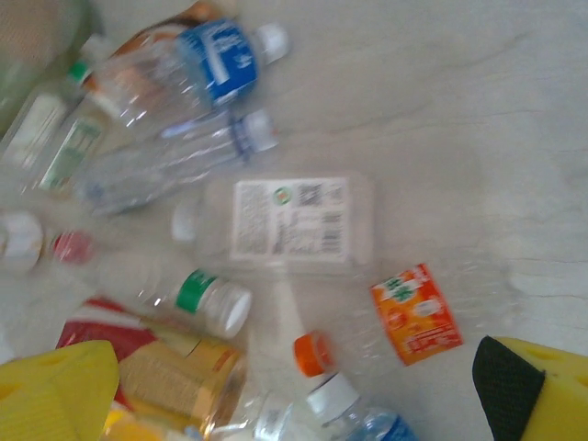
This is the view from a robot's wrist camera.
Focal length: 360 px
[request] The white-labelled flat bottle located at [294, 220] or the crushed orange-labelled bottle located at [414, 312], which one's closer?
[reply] The crushed orange-labelled bottle.
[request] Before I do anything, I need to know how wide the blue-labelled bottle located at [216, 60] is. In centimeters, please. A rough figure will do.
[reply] 6 centimeters.
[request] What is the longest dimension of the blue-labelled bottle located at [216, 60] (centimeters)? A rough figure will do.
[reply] 17 centimeters.
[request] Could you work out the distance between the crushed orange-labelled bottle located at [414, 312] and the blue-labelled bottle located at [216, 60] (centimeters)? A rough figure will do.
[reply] 24 centimeters.
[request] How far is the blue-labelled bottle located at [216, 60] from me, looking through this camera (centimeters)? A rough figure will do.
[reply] 28 centimeters.
